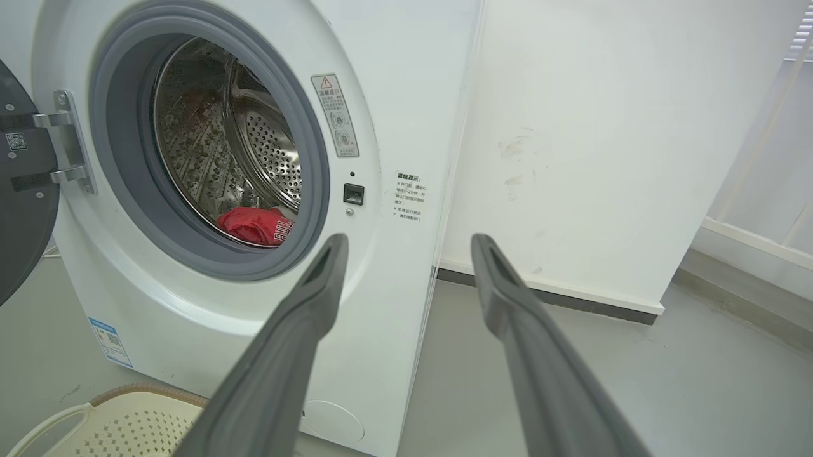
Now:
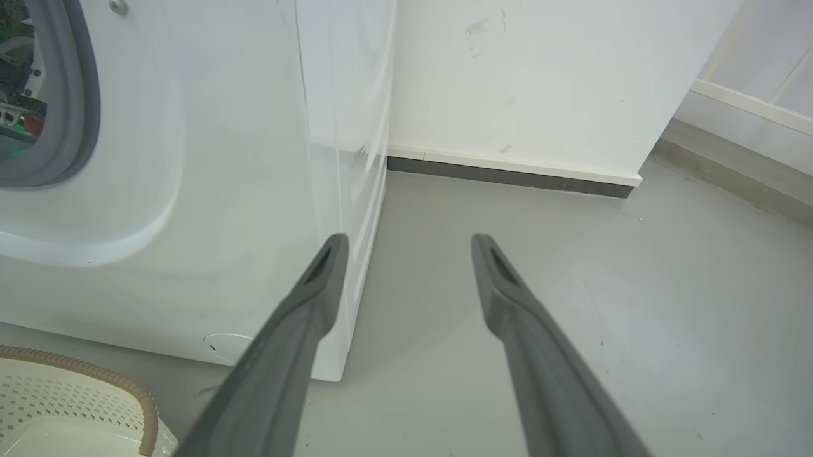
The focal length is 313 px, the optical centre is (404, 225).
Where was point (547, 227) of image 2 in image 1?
[577, 345]
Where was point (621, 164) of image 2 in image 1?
[643, 293]
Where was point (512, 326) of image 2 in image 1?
on the gripper
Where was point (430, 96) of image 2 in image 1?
[476, 226]
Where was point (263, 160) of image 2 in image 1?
[403, 287]
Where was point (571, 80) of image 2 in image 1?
[591, 223]
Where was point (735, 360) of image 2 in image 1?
out of view
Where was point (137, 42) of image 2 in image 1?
[354, 225]
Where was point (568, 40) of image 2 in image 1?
[586, 195]
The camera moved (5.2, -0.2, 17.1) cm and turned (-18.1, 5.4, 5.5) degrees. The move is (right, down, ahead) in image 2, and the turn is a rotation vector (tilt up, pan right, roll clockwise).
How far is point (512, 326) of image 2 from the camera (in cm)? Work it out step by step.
Same point in image 1: it moves with the camera, so can't triangulate
Depth ≈ 7.8 cm
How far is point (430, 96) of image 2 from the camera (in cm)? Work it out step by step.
Same point in image 1: (476, 226)
Lens distortion: small
Without the rotation = (476, 226) rotated by (18.1, -5.4, -5.5) degrees = (443, 119)
Shift in y = 119 - 96 = 23 px
Pixels from centre = 119 - 225 = -106 px
Depth = (focal length × move down - pixels from centre × move ahead) / shift = (313 × (-0.2) - (-106) × 17.1) / 23 = (-62.6 - (-1812.6)) / 23 = 1750 / 23 = 76.1 cm
